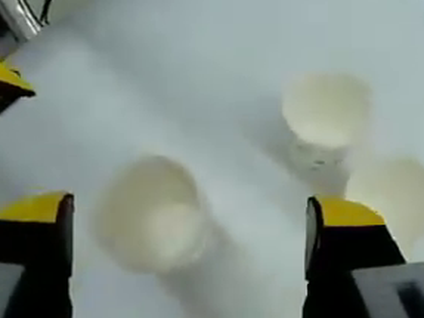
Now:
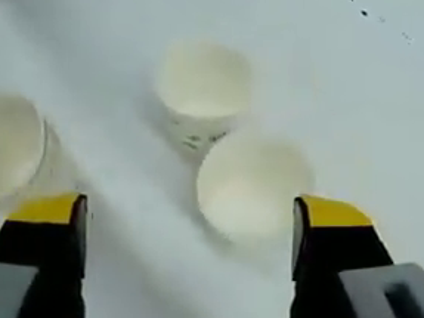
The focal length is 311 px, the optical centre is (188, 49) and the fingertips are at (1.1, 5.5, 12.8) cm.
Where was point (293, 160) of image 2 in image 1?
[416, 173]
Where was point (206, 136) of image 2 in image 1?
[330, 159]
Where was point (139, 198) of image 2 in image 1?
[271, 229]
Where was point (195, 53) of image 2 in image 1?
[311, 85]
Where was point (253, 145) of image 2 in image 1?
[379, 164]
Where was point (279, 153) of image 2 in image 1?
[401, 168]
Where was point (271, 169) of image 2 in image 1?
[400, 185]
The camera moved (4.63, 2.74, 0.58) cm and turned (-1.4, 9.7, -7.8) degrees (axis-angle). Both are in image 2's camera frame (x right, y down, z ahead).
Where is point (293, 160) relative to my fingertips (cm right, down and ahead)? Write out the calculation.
In image 1: (416, 173)
Lens distortion: too large to triangulate
Depth by eye ~ 17.4 cm
Right of the camera ~ 6.4 cm
Down from the camera ~ 6.8 cm
Offset = (right, down, depth) - fingertips = (6.4, 6.8, 17.4) - (1.1, 5.5, 12.8) = (5.3, 1.3, 4.6) cm
Between the fingers? no
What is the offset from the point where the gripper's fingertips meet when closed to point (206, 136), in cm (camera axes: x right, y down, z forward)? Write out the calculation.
In image 1: (330, 159)
Lens distortion: too large to triangulate
Depth by eye ~ 22.3 cm
Right of the camera ~ 1.3 cm
Down from the camera ~ 6.5 cm
Offset = (right, down, depth) - fingertips = (1.3, 6.5, 22.3) - (1.1, 5.5, 12.8) = (0.2, 1.0, 9.5) cm
Between the fingers? no
